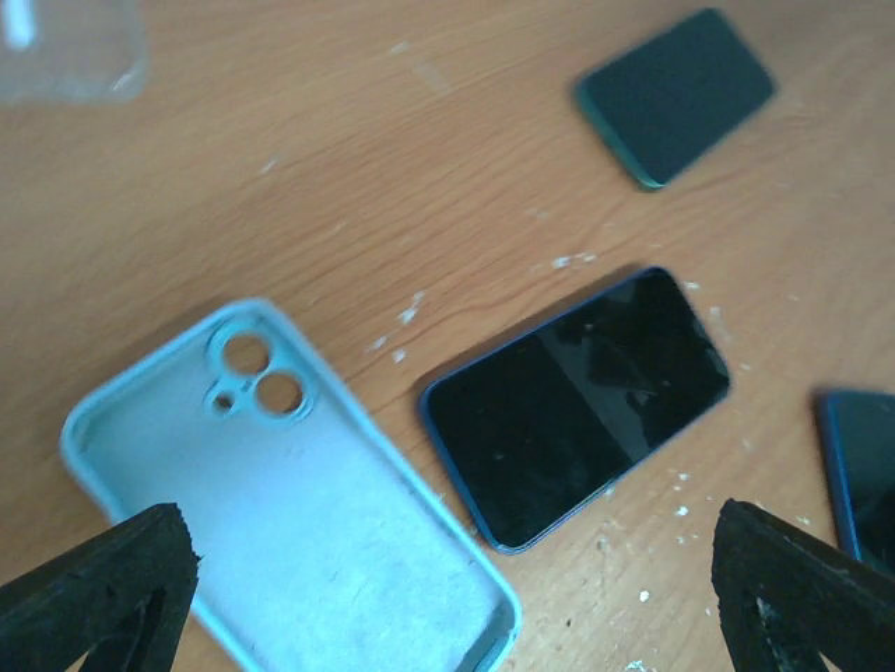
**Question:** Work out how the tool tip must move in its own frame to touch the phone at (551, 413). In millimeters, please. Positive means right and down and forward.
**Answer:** [+41, +49, +118]

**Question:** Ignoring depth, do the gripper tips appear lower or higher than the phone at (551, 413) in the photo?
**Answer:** lower

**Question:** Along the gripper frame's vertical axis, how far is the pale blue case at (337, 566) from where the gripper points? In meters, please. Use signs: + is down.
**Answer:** +0.074

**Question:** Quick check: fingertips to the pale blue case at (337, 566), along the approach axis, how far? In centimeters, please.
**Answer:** 6.1

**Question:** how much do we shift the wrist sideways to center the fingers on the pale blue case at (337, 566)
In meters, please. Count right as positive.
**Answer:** -0.037

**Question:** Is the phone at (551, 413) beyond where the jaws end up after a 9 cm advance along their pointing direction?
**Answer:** yes

